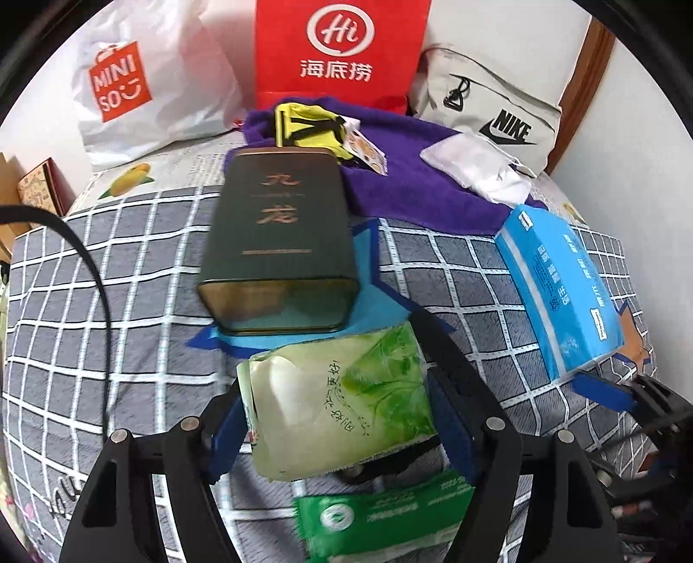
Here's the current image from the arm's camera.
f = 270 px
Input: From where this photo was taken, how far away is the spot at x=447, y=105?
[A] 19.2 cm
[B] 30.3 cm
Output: B
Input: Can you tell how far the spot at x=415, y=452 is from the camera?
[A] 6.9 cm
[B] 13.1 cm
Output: B
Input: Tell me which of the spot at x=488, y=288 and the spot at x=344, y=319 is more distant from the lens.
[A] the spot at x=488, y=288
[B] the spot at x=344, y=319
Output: A
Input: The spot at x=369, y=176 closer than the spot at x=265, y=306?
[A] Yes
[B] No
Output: B
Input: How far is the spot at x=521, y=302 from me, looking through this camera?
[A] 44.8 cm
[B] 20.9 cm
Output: B
